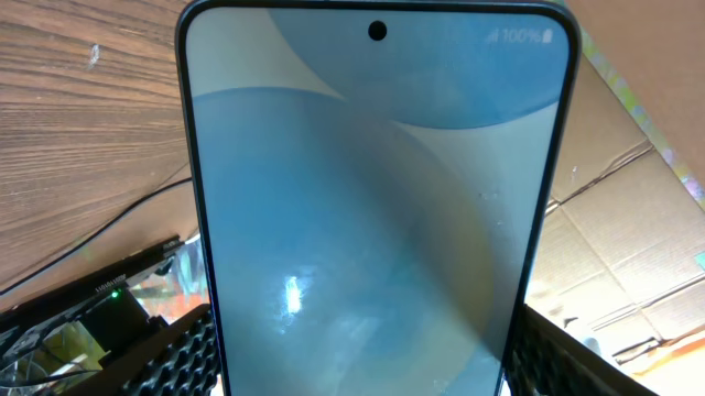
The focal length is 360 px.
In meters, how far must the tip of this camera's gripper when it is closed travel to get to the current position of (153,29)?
0.17

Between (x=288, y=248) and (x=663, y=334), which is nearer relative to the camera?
(x=288, y=248)

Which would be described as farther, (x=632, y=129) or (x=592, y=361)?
(x=632, y=129)

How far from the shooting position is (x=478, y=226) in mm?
80

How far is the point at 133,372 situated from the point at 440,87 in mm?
75

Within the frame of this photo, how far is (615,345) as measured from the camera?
0.87 m

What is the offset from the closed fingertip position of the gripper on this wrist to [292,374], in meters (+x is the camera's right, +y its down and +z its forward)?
(-0.016, 0.014, 0.002)

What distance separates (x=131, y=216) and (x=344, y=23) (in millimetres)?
390

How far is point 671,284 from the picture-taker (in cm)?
80.4

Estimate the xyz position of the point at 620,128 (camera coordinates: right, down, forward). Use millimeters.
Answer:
(576, -152, 764)

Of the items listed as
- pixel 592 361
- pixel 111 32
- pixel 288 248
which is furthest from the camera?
pixel 111 32

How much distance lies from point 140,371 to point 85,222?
32.5cm

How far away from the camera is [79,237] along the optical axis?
331 mm

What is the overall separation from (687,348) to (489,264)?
1.10 meters

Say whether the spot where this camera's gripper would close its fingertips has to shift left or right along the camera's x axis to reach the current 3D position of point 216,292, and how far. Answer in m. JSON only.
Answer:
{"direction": "left", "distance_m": 0.033}

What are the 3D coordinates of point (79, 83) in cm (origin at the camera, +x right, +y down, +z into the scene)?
(-13.5, -5.7, 17.5)

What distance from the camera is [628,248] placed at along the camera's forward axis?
2.664 feet

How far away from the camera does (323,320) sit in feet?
0.30

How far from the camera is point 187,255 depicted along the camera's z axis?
3.739ft

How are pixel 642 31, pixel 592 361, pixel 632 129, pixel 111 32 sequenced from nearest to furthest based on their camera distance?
1. pixel 592 361
2. pixel 111 32
3. pixel 642 31
4. pixel 632 129

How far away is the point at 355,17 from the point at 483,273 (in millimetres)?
62

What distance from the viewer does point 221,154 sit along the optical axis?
77 mm

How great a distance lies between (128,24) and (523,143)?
7.13 inches

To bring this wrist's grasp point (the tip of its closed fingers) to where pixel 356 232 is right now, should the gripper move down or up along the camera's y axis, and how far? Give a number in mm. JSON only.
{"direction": "up", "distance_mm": 26}

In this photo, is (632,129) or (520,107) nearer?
(520,107)

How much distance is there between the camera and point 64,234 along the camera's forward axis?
305mm

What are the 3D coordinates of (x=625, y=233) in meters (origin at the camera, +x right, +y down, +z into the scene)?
(0.618, 0.080, 0.807)
